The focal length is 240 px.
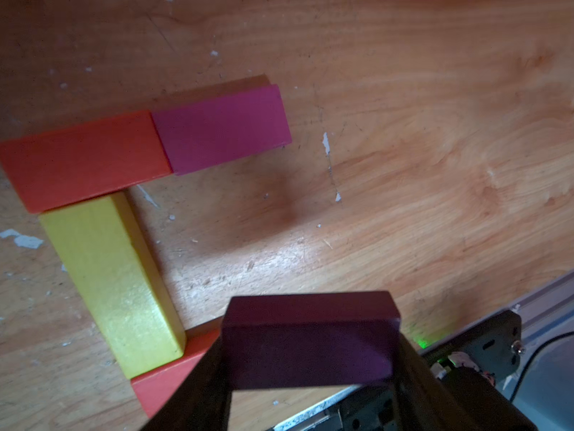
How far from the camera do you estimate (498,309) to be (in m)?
0.22

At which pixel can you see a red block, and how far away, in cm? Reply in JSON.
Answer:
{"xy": [163, 384], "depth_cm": 14.3}

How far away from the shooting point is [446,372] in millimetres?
203

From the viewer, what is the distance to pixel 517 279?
0.22 meters

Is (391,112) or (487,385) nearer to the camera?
(391,112)

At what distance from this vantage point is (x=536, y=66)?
0.17 metres

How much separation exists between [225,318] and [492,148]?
0.725 ft

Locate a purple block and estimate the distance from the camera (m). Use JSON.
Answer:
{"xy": [310, 336], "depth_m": 0.077}

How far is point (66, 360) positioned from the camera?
146mm

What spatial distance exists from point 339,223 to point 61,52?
0.526 ft

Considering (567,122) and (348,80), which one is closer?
(348,80)

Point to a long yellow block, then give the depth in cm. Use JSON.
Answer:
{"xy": [111, 283], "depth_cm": 12.8}

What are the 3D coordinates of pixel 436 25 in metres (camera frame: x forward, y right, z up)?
(0.144, 0.098, 0.116)

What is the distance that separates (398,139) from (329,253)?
87 mm

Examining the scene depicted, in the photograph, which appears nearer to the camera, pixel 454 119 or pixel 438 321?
pixel 454 119

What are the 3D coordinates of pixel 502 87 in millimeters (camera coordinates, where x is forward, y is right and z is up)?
(165, 164, 91)

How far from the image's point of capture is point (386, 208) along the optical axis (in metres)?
0.17

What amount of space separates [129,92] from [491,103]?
0.772ft

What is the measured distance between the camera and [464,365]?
0.682ft

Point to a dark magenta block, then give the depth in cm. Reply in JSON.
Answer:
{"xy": [219, 128], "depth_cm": 12.0}

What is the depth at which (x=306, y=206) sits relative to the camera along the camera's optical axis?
0.15m

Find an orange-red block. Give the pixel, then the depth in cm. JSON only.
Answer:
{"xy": [82, 160], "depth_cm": 11.4}
